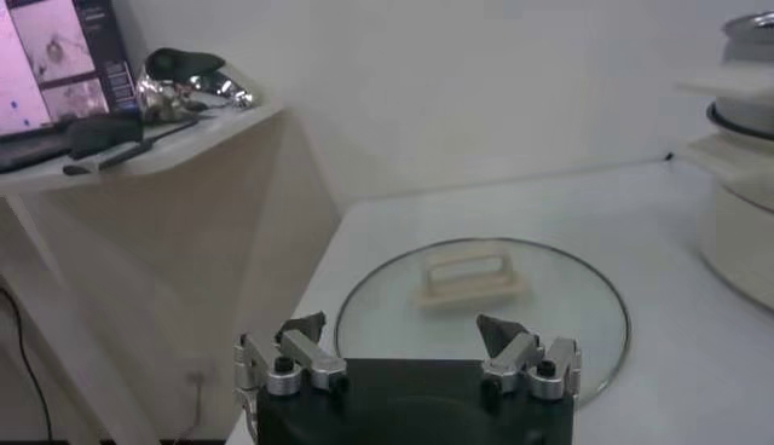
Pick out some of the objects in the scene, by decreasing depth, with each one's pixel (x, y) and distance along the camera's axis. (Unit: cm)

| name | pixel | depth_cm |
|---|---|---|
| computer monitor | [62, 61] | 64.9 |
| silver metallic object | [159, 100] | 61.8 |
| black plastic part | [165, 64] | 60.0 |
| black plastic part | [91, 136] | 44.4 |
| glass pot lid | [426, 302] | 38.7 |
| black plastic part | [712, 114] | 35.3 |

